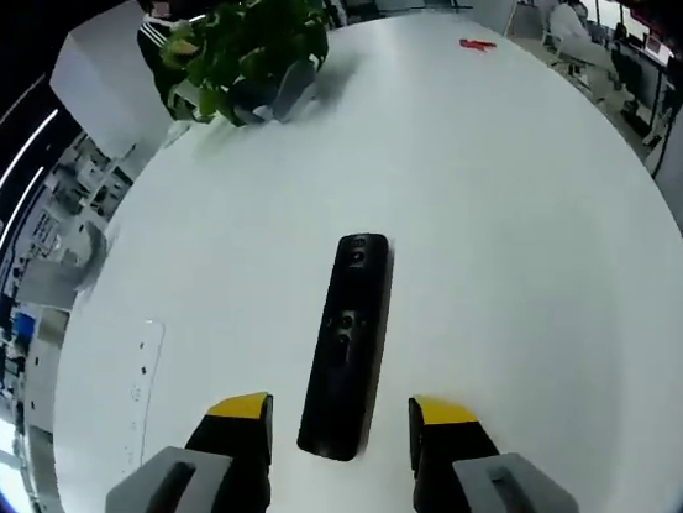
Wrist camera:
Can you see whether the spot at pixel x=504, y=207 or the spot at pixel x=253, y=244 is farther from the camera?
Ranking the spot at pixel x=504, y=207 and the spot at pixel x=253, y=244 by depth, the farther comes out as the spot at pixel x=253, y=244.
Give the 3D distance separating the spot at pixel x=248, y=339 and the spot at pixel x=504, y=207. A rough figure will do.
The distance from the spot at pixel x=248, y=339 to the spot at pixel x=504, y=207 is 24 centimetres.
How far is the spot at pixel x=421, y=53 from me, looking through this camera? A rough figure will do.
The spot at pixel x=421, y=53 has a depth from the camera of 42 centimetres.
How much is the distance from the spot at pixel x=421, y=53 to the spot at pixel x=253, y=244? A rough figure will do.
The spot at pixel x=421, y=53 and the spot at pixel x=253, y=244 sit about 53 centimetres from each other.
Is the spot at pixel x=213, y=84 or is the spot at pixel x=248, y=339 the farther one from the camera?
Comparing the spot at pixel x=213, y=84 with the spot at pixel x=248, y=339, the object at greater depth is the spot at pixel x=213, y=84.
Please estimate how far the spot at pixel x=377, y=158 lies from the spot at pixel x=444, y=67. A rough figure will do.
The direct distance between the spot at pixel x=377, y=158 and the spot at pixel x=444, y=67 works out to 30 centimetres.
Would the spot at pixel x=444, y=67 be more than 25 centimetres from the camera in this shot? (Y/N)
Y
